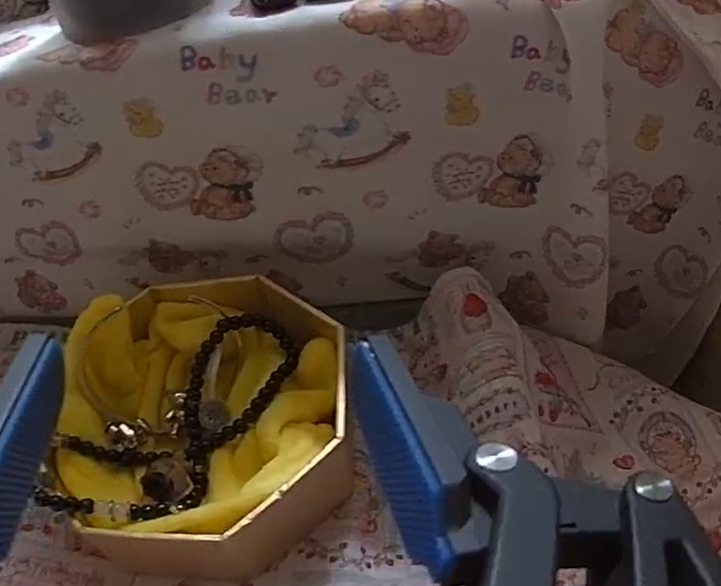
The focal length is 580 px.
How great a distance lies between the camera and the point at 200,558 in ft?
0.555

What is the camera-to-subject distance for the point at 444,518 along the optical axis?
78 mm

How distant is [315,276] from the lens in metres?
0.280

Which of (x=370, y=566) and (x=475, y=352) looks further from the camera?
(x=475, y=352)

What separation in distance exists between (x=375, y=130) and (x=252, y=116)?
0.166 ft

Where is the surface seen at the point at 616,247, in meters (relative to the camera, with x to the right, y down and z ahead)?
(0.141, -0.018, 0.291)

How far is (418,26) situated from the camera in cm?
20.1

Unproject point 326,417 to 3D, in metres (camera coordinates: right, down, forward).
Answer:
(-0.011, 0.047, 0.212)

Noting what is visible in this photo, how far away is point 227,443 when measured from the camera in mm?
208

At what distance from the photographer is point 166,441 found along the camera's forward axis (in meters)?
0.215

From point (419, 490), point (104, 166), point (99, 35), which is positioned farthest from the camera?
point (104, 166)

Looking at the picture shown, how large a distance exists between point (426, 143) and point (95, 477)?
0.611ft

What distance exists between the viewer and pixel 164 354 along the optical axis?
0.786ft

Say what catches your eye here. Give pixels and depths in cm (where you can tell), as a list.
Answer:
- gold octagonal box (261,539): 17.3 cm
- black bead bracelet (261,361)

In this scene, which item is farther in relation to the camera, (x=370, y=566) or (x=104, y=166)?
(x=104, y=166)

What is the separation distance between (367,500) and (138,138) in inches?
6.83

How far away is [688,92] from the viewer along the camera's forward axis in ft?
0.748

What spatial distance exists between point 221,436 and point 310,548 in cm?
5.4
